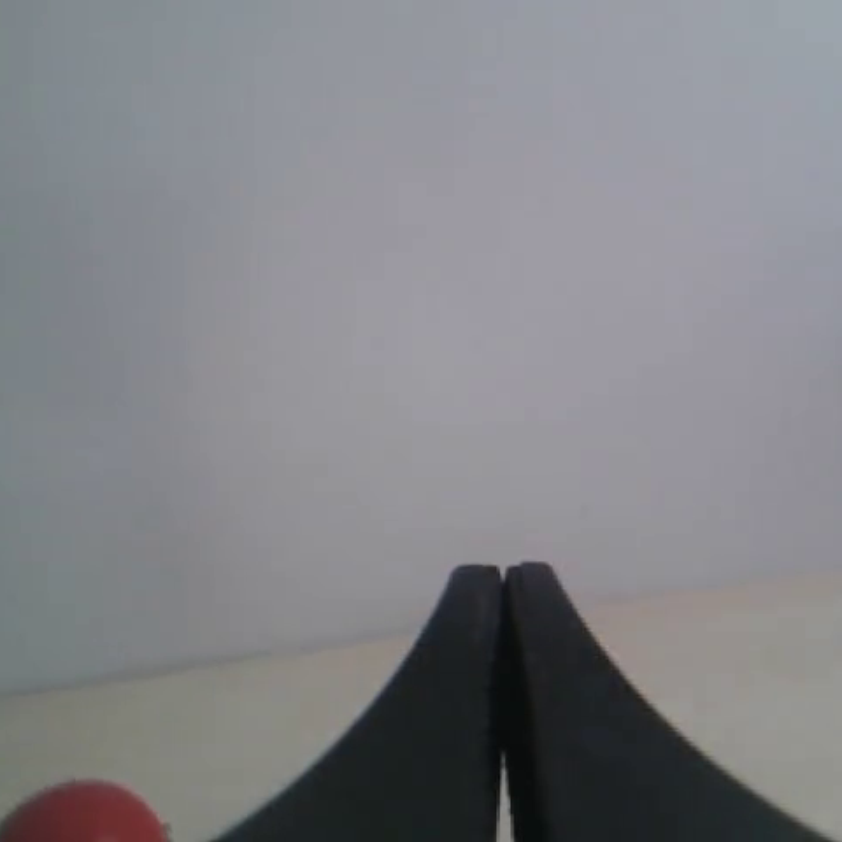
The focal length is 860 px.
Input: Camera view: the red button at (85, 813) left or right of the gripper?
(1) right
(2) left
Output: (2) left
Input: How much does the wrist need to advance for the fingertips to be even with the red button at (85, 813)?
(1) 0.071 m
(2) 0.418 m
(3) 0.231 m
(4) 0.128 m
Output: (3) 0.231 m
